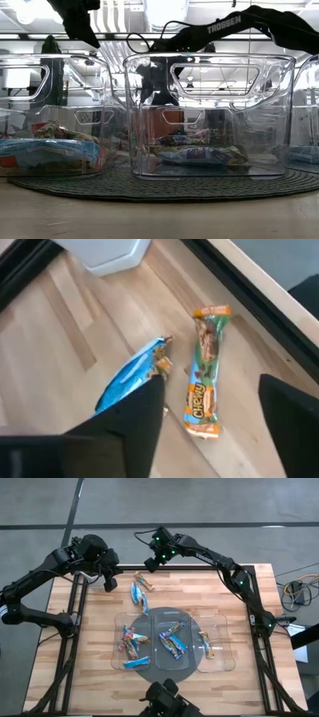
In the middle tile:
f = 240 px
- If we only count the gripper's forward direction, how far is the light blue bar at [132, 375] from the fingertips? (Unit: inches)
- about 5 inches
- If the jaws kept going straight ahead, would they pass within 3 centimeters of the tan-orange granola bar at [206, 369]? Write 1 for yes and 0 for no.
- 0
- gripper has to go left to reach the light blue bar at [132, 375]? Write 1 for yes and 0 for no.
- 1
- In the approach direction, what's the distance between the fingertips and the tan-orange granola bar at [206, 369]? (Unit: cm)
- about 11 centimeters
